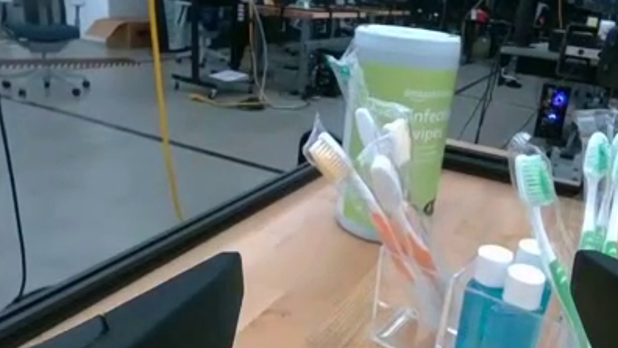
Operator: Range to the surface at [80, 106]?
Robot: The surface at [80, 106] has a depth from the camera of 419.7 cm.
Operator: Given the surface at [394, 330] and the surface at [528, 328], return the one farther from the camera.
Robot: When the surface at [394, 330] and the surface at [528, 328] are compared by camera distance, the farther is the surface at [394, 330].
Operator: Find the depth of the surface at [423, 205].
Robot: The camera is separated from the surface at [423, 205] by 51.3 cm.
